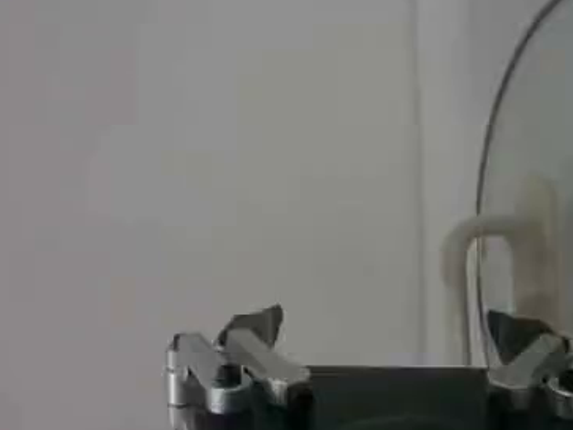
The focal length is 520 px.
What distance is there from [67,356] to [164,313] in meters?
0.112

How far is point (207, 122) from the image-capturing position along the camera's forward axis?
0.546 m

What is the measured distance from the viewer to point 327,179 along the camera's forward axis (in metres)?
0.552

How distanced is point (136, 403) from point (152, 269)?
15.1cm

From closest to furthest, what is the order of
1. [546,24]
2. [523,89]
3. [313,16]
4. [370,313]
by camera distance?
[546,24] < [523,89] < [313,16] < [370,313]

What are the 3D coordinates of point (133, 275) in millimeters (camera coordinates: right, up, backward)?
(-157, -63, -576)

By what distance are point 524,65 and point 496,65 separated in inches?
1.60

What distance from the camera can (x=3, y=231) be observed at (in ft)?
1.878

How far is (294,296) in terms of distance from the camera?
1.884ft

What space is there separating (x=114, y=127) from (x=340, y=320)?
310mm

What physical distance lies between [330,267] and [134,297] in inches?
8.21

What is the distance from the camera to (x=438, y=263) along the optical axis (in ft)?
1.675

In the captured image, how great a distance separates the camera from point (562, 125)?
9.67 inches

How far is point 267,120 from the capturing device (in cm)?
54.4

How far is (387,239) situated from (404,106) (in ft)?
0.471

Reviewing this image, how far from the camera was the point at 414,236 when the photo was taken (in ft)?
1.829

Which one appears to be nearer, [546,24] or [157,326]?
[546,24]

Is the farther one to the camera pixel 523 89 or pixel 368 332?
pixel 368 332

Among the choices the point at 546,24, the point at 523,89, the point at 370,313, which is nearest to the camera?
the point at 546,24

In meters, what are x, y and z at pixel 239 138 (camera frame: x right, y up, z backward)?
(-0.047, 0.080, -0.548)

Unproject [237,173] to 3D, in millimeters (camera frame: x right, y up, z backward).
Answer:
(-49, 44, -554)

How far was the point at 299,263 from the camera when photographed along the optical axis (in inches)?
22.35

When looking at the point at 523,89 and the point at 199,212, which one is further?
the point at 199,212
